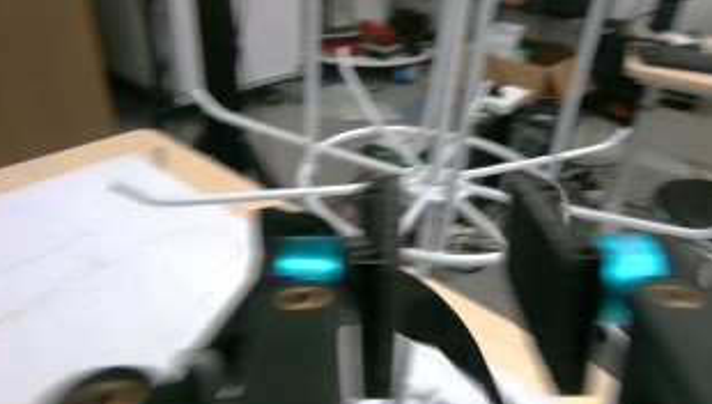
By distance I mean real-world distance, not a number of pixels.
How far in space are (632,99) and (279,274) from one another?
2.561 m

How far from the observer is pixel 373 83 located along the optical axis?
2874 mm

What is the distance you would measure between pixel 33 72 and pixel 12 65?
0.190ft

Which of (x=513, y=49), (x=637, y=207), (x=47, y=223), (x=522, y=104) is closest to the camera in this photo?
(x=47, y=223)

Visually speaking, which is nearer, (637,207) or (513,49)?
(637,207)

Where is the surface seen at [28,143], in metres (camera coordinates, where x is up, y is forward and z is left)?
(0.198, 1.782, 1.095)

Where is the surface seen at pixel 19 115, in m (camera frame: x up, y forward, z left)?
(0.282, 1.731, 1.092)

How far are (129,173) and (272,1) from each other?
6.241 ft

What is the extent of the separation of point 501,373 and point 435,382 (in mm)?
56

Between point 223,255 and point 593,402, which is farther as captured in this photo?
point 223,255

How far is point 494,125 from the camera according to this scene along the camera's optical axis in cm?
157.7

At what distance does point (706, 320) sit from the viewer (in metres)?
0.058

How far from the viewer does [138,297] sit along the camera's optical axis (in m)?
0.419

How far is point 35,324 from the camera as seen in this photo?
394mm

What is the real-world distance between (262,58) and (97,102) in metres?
0.758

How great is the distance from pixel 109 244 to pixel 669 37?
1.468 metres

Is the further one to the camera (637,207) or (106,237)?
(637,207)

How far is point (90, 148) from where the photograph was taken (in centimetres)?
65.9

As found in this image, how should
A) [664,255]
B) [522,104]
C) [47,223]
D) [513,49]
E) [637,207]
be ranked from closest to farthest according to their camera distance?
1. [664,255]
2. [47,223]
3. [522,104]
4. [637,207]
5. [513,49]

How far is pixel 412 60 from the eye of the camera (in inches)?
111.75

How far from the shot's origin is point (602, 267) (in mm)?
75

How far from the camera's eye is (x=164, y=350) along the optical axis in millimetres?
373

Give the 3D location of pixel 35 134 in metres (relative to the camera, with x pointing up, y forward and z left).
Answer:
(0.230, 1.786, 1.076)
